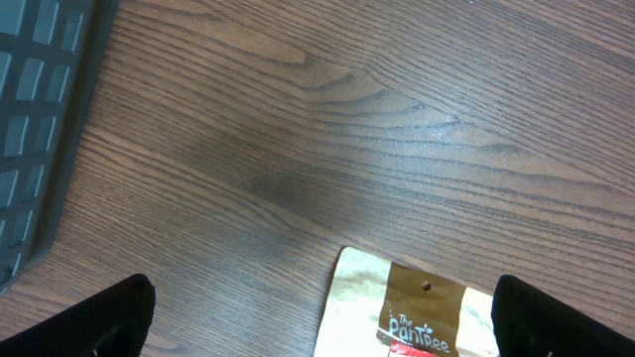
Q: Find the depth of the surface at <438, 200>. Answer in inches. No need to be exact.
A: 11
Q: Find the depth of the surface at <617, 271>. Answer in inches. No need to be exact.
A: 11
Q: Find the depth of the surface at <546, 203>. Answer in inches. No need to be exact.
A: 10
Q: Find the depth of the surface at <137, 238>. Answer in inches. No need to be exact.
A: 11
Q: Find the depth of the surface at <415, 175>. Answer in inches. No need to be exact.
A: 10
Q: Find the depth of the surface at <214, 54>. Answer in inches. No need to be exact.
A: 10
